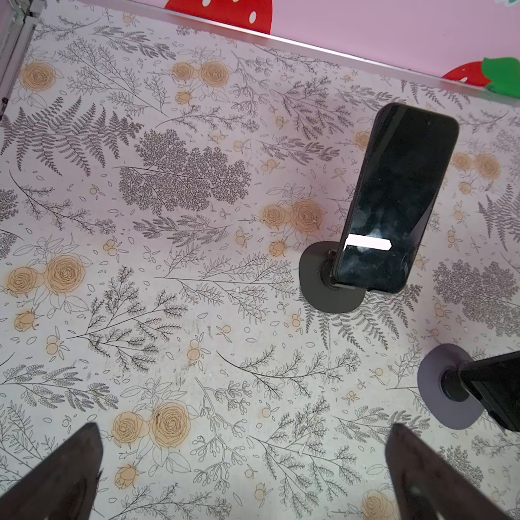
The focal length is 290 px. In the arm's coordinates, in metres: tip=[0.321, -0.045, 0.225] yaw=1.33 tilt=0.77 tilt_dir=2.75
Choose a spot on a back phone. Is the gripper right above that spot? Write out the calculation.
Back phone: pixel (398, 199)
Going straight down, the gripper lands at: (218, 385)
Gap right in the picture ≈ 0.145 m
Gap up in the picture ≈ 0.144 m
Picture right, in the arm's axes = (cos(yaw), sin(yaw)) = (cos(1.33), sin(1.33)) = (0.238, 0.971)
Picture up, in the arm's axes = (-sin(yaw), cos(yaw)) = (-0.971, 0.238)
Move = gap right × picture right + gap up × picture up = 0.145 × (0.238, 0.971) + 0.144 × (-0.971, 0.238) = (-0.105, 0.175) m
Target = tip + move = (0.321, -0.045) + (-0.105, 0.175) = (0.216, 0.130) m
Length of the move = √((-0.105)² + 0.175²) = 0.204 m
Lined up (within 0.02 m)? 0.204 ≥ 0.02, so no
